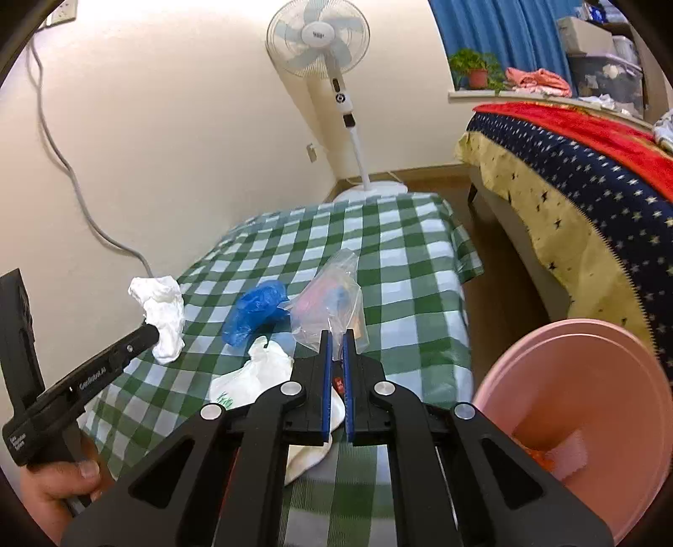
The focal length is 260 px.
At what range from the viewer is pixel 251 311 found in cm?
24.5

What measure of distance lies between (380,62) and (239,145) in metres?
0.937

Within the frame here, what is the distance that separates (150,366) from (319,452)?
267mm

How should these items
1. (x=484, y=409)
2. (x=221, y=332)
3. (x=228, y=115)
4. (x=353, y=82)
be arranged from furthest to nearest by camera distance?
(x=353, y=82) → (x=228, y=115) → (x=221, y=332) → (x=484, y=409)

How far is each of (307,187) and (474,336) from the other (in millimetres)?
882

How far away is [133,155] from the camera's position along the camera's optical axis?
32.8 cm

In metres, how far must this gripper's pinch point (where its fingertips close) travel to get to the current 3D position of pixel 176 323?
0.167

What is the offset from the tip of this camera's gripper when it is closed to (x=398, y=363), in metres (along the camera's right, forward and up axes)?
(0.049, 0.068, -0.034)

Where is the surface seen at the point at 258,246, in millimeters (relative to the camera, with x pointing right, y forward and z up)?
(-143, 462, 56)

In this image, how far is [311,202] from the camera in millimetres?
1117

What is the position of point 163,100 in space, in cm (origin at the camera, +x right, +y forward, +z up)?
(-37.5, 36.8, 38.4)

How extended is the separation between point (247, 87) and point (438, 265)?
2.772ft

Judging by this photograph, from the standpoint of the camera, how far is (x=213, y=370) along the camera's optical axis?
249mm

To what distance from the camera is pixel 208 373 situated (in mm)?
247

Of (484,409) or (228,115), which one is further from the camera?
(228,115)

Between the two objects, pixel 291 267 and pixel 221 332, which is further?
pixel 291 267

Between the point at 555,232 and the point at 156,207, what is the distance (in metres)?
0.714

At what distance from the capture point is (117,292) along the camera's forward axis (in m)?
0.313

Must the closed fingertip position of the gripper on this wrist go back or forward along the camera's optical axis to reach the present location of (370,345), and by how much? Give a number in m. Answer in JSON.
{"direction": "forward", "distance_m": 0.093}

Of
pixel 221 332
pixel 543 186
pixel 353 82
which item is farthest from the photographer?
pixel 353 82

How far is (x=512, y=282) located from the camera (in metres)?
0.659

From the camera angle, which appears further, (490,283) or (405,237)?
(490,283)

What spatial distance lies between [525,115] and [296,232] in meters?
0.593

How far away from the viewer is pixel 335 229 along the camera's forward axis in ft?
1.375

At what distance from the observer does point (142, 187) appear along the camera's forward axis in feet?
1.178

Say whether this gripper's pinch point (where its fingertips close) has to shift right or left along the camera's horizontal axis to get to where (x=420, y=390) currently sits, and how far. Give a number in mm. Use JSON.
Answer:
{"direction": "right", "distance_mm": 61}

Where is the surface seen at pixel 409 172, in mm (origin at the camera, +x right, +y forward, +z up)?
(415, 1336, 589)
